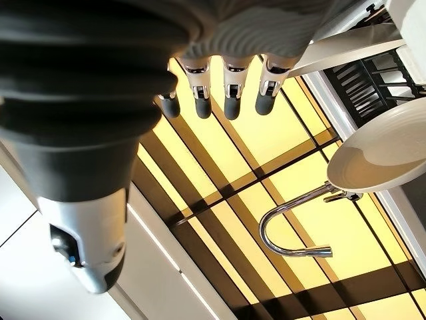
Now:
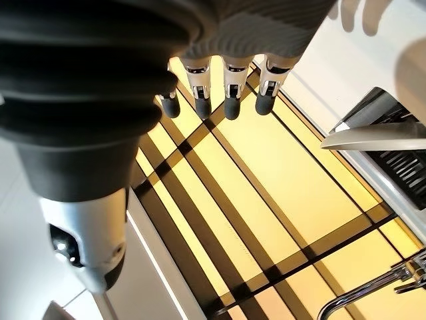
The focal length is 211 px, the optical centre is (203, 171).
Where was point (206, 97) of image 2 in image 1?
on the gripper
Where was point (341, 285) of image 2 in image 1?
[282, 197]
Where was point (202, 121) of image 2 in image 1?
hidden
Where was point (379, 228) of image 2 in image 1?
[321, 150]
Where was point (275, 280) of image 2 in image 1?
[228, 195]
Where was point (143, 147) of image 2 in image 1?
hidden
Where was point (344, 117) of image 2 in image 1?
hidden
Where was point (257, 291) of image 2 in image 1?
[213, 204]
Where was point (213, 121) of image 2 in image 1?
hidden
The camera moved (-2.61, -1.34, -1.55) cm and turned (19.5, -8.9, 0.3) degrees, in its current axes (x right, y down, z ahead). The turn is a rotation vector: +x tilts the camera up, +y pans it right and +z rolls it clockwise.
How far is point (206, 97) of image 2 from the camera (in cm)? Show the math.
In image 1: it moves with the camera, so can't triangulate
Depth by eye ≈ 15.3 cm
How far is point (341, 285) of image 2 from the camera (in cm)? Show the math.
In image 1: (282, 197)
Lens distortion: small
Corrected for the turn = (282, 197) rotated by (-19.5, 8.9, -0.3) degrees = (335, 282)
Shift in x = 335 − 341 = -6 px, too small to triangulate
Depth by eye ≈ 59.1 cm
